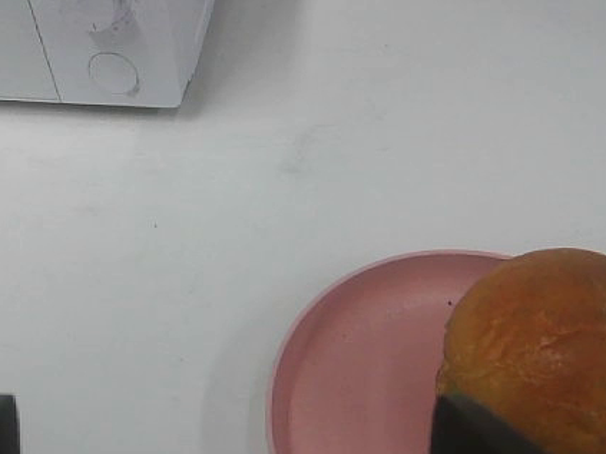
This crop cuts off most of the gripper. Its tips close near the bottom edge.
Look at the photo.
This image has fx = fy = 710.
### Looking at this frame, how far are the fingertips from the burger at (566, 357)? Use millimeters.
212

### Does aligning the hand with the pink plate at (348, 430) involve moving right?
yes

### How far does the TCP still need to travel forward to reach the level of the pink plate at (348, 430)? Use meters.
0.210

